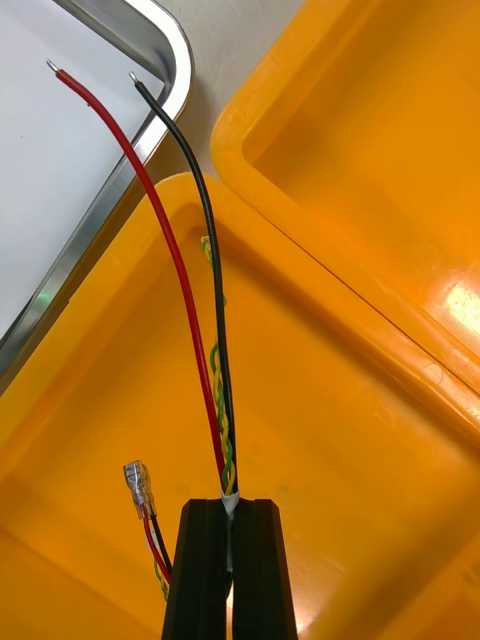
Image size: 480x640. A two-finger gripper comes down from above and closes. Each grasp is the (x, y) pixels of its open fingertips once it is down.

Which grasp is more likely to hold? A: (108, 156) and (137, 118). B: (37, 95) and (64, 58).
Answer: A

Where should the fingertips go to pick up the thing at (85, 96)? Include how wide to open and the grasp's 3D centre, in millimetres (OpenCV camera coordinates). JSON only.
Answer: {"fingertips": [[76, 119], [107, 83]], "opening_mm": 28, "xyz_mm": [-83, -129, 231]}

